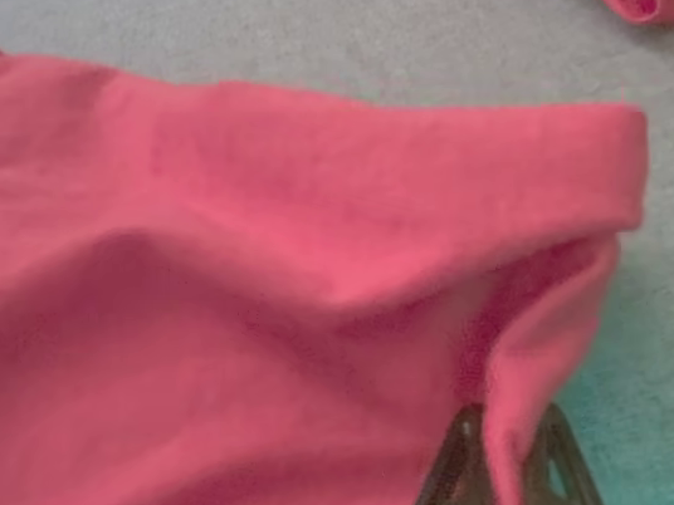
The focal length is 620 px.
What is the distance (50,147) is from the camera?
16.9 centimetres

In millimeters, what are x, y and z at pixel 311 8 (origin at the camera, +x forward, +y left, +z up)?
(242, 7, 83)

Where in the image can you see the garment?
(199,310)

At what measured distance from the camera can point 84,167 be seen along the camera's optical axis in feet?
0.534

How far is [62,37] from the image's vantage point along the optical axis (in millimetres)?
271

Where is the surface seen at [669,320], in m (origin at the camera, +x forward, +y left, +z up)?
(0.117, -0.067, -0.013)

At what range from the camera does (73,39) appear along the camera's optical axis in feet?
0.875

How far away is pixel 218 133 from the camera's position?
146mm

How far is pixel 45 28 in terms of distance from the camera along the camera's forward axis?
28.2cm

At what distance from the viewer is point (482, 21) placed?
210 millimetres

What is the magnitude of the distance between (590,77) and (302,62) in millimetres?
90

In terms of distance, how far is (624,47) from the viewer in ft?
0.599

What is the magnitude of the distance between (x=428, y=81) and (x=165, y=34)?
0.346 feet

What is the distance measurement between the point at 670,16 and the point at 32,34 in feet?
0.750
